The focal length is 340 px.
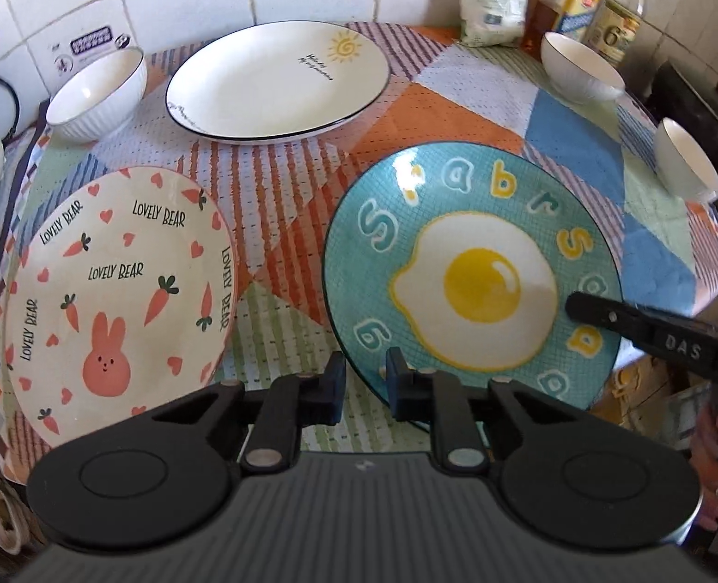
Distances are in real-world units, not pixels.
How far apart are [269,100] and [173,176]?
0.405 feet

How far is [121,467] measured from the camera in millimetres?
49

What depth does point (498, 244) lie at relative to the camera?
22.1cm

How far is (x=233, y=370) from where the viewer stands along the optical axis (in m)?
0.19

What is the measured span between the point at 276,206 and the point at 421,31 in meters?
0.33

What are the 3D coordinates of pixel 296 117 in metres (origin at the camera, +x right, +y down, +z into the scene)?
(-0.052, -0.143, 0.257)

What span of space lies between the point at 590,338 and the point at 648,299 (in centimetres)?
11.3

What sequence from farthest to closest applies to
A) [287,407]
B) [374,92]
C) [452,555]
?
1. [374,92]
2. [287,407]
3. [452,555]

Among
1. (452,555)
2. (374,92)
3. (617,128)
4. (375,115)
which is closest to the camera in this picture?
(452,555)

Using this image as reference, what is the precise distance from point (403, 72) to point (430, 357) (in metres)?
0.28

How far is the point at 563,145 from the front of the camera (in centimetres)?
28.1

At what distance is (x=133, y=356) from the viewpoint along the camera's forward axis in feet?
0.58

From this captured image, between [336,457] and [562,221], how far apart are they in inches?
9.15

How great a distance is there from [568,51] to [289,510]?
52.0cm

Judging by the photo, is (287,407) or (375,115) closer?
(287,407)

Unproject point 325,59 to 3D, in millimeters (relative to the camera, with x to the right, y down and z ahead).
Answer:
(-34, -232, 289)

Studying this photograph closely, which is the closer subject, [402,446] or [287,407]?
[287,407]

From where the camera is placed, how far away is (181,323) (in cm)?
18.7

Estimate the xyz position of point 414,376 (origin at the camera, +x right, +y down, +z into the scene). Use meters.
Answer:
(0.018, 0.028, 0.111)

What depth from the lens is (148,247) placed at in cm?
20.5

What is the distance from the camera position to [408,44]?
0.33 metres

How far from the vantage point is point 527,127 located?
284mm
